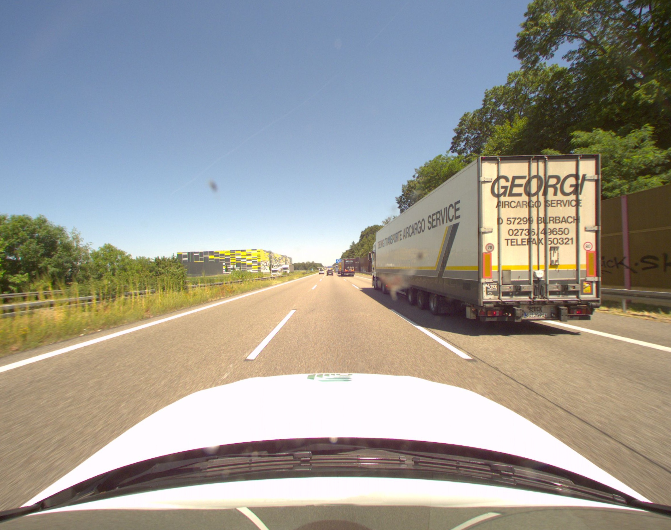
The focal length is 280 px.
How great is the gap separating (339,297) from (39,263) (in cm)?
3577

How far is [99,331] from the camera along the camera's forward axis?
7075mm

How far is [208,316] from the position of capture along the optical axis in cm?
934

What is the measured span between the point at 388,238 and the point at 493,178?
9.96m

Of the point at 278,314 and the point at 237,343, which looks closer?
the point at 237,343

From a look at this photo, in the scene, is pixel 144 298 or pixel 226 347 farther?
pixel 144 298

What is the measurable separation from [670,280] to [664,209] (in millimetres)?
2711

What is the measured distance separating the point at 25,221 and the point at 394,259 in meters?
40.2

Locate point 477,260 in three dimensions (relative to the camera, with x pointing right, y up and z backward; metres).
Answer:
(3.15, 0.10, -6.33)

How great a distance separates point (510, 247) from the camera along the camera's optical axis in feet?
18.0

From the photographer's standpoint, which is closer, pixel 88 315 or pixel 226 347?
pixel 226 347

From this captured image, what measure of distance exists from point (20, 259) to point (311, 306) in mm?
40709

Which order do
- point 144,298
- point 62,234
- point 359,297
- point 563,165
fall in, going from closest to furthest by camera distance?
point 563,165, point 144,298, point 359,297, point 62,234

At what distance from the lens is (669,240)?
36.3ft

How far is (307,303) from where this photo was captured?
12619 millimetres

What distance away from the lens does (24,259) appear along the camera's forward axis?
28.7 meters

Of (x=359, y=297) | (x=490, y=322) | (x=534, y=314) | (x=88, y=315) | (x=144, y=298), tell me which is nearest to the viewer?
(x=534, y=314)

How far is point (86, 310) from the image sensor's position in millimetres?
7962

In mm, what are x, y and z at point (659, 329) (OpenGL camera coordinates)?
(7459, -1479, -6688)

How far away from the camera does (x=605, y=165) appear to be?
5.35 m

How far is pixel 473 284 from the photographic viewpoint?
6.54 metres

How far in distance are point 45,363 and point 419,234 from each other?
402 inches

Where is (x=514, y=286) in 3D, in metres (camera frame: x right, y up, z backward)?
(3.31, -0.40, -5.29)
